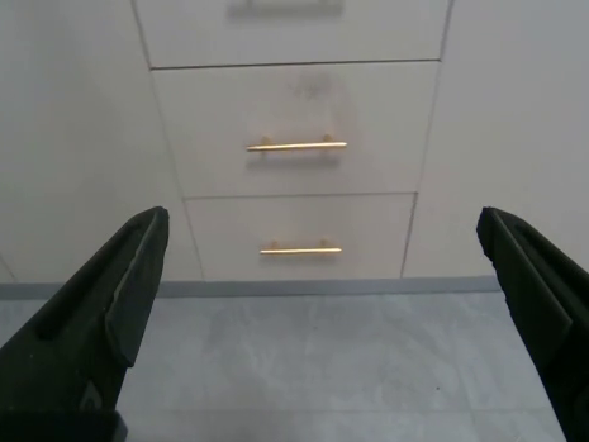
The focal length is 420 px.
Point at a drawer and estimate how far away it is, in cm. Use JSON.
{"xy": [357, 223], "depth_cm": 77.8}
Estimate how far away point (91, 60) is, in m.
0.567
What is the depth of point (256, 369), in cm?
78.9
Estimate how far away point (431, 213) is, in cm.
76.3
